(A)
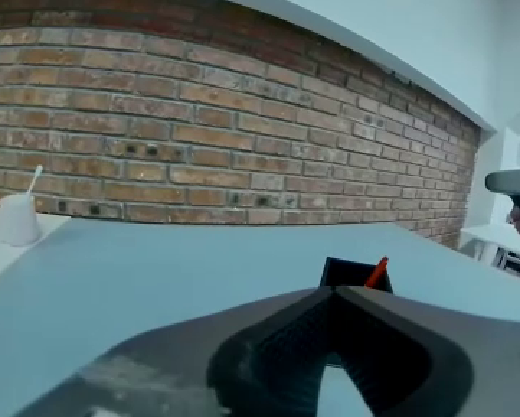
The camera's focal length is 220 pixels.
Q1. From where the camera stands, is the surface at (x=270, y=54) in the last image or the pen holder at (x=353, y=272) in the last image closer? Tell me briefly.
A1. That's the pen holder at (x=353, y=272) in the last image.

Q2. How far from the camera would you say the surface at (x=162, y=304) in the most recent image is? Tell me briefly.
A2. Roughly 34.0 cm from the viewpoint.

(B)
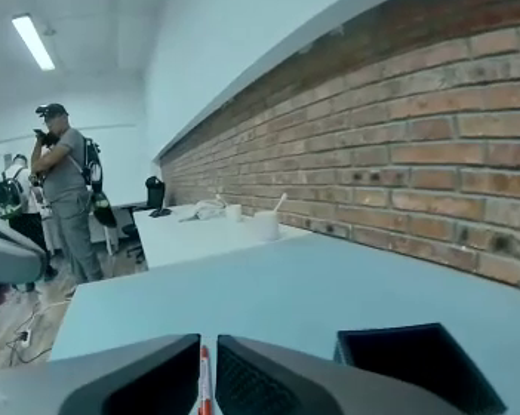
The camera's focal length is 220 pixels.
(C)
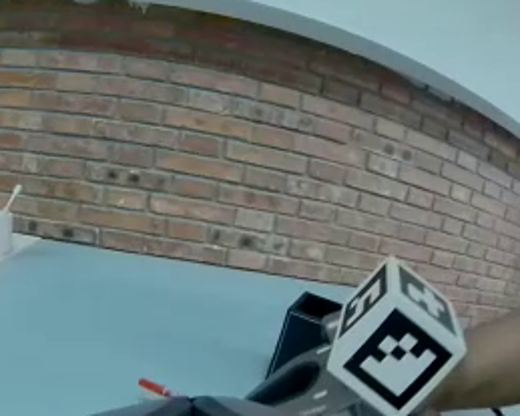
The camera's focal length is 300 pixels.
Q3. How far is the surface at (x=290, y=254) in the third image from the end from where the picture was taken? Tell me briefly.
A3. Estimated at 53.9 cm.

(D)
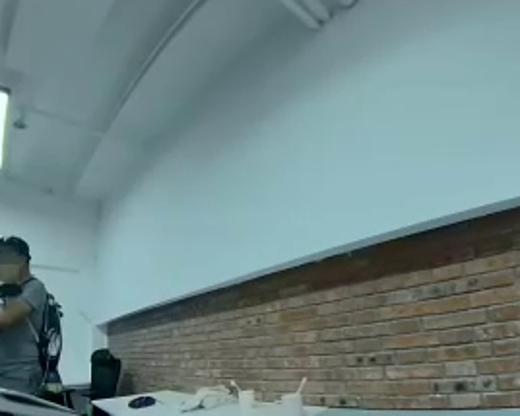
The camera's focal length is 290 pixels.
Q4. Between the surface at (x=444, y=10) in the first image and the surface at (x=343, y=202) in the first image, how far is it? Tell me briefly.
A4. Somewhere around 99.3 cm.

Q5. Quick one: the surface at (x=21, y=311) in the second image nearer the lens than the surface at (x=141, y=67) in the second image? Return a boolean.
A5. True

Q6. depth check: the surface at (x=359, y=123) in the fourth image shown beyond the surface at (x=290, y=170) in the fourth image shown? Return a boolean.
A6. False

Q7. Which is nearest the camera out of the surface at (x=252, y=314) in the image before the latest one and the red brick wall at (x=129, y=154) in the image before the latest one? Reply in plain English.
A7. The surface at (x=252, y=314) in the image before the latest one, by the look of it.

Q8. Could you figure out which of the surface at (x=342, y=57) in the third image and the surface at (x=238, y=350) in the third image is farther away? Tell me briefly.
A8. Probably the surface at (x=342, y=57) in the third image.

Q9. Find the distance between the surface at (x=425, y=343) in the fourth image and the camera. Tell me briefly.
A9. 80.7 cm from the camera.

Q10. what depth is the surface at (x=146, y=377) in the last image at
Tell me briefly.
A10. Roughly 240.5 cm.

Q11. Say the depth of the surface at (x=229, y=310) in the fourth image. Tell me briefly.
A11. Somewhere near 165.7 cm.

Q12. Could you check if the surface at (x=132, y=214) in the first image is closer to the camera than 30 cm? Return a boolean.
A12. False

